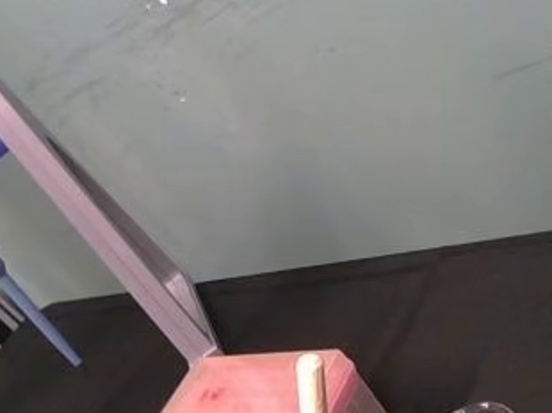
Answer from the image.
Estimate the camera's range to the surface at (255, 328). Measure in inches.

20.5

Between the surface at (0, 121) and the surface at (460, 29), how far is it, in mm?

414

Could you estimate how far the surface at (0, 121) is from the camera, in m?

0.480

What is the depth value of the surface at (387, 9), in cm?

68.6

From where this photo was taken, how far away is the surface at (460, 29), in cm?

66.2

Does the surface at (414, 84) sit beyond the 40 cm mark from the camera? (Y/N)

Y

